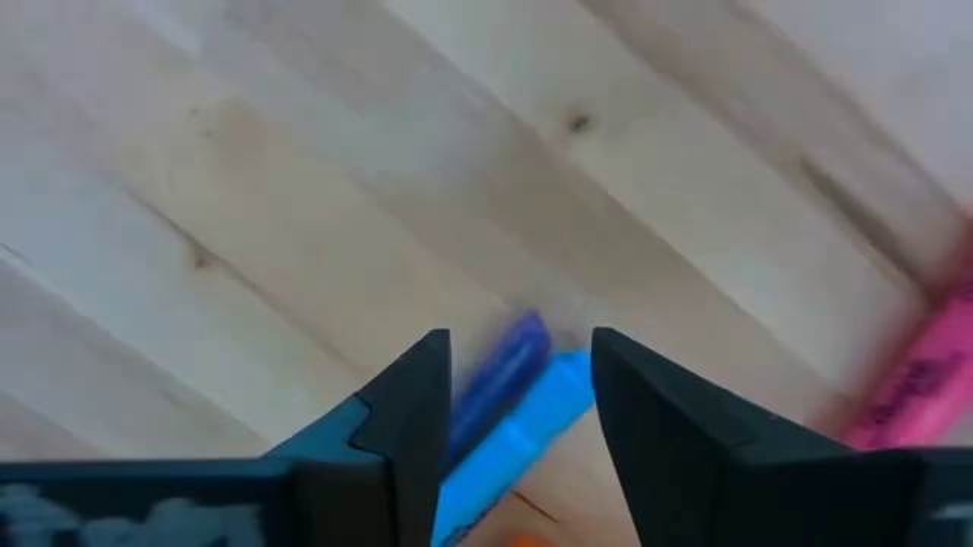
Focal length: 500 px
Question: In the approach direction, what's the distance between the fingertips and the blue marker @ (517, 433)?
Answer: That'd be 1.3 inches.

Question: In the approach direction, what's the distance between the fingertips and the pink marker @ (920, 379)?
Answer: That'd be 1.3 inches.

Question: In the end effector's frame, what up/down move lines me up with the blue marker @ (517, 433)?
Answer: It's 1.9 inches down in the gripper's frame.

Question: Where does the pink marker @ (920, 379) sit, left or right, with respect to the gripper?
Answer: Right, no doubt.

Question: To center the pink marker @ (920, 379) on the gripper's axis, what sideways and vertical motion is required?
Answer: It's 4.8 inches right and 1.1 inches down in the gripper's frame.

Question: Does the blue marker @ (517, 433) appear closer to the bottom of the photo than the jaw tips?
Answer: Yes.

